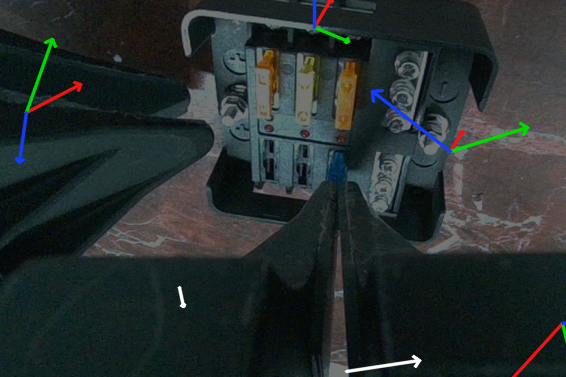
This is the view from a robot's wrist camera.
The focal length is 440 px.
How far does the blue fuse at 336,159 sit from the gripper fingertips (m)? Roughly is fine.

Around 0.01 meters

